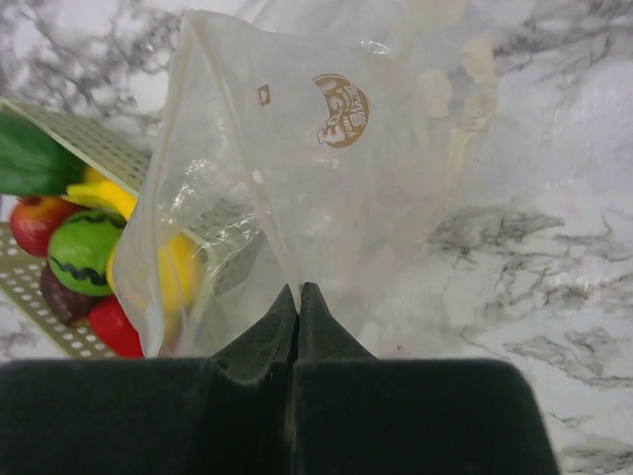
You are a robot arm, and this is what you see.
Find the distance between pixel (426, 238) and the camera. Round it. 12 in
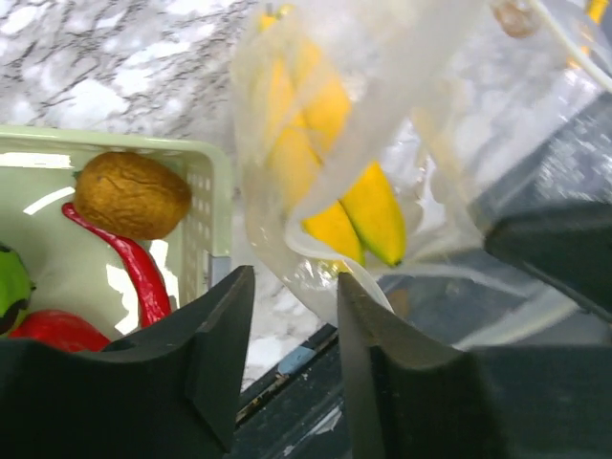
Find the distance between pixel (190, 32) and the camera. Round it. 10 in
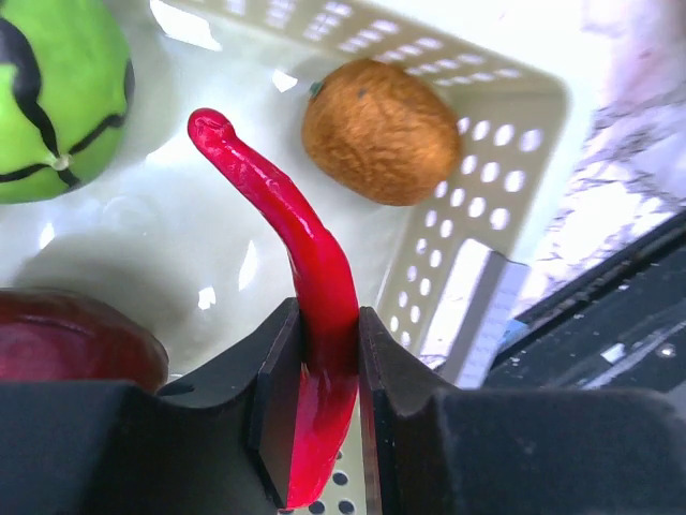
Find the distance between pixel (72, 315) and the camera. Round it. 6 in
